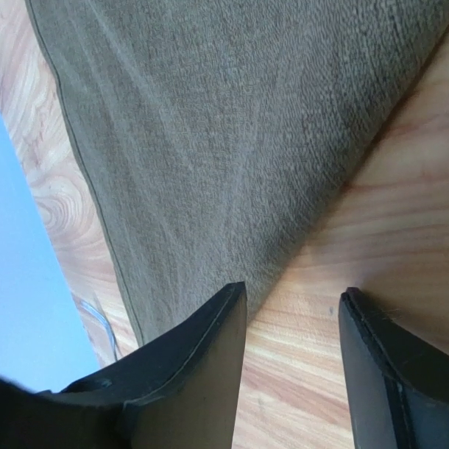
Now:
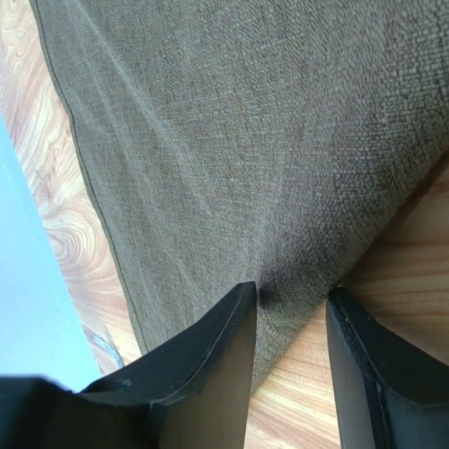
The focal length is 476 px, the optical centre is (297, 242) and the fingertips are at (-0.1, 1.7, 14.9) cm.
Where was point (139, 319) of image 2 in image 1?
[126, 282]
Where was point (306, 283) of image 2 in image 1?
[279, 226]
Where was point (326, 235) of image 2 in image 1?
[296, 176]
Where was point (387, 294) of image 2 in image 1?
[355, 238]
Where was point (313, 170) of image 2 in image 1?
[284, 114]
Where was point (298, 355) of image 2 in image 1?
[275, 305]
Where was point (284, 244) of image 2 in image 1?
[258, 188]
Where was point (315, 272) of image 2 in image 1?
[287, 216]
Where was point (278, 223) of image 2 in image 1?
[253, 169]
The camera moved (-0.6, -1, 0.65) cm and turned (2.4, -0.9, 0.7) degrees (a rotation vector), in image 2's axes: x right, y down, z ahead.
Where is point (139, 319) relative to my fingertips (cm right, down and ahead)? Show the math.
In image 1: (126, 282)
Lens distortion: small
With the camera's turn undone = (126, 282) rotated by (-2.4, 0.9, -0.7) degrees = (134, 304)
Parallax in y = 304 - 319 = -15 px
Pixels from centre = 304 - 242 = 62 px
Depth = (focal length * move down - pixels from centre * move ahead) / parallax = (476 * (-1) - 62 * 0.65) / (-15) = (-476 - 40.3) / (-15) = -516.3 / (-15) = 34.4 cm
Right of the camera = (x - centre x) * depth / focal length = (139 - 297) * 34.4 / 476 = -11.4 cm
Down from the camera = (y - centre y) * depth / focal length = (319 - 242) * 34.4 / 476 = 5.6 cm
Offset = (right, down, depth) - fingertips = (-11.4, 5.6, 34.4) - (-0.1, 1.7, 14.9) = (-11.3, 3.9, 19.5) cm
Would the fingertips close on that exact spot? no
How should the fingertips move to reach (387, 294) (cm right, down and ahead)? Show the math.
In image 1: (355, 238)
Lens distortion: small
With the camera's turn undone = (355, 238) rotated by (-2.4, 0.9, -0.7) degrees = (363, 257)
Parallax in y = 257 - 294 = -37 px
Pixels from centre = 257 - 242 = 15 px
Depth = (focal length * move down - pixels from centre * move ahead) / parallax = (476 * (-1) - 15 * 0.65) / (-37) = (-476 - 9.75) / (-37) = -485.75 / (-37) = 13.1 cm
Right of the camera = (x - centre x) * depth / focal length = (387 - 297) * 13.1 / 476 = 2.5 cm
Down from the camera = (y - centre y) * depth / focal length = (294 - 242) * 13.1 / 476 = 1.4 cm
Offset = (right, down, depth) - fingertips = (2.5, 1.4, 13.1) - (-0.1, 1.7, 14.9) = (2.6, -0.3, -1.8) cm
Would the fingertips close on that exact spot? maybe
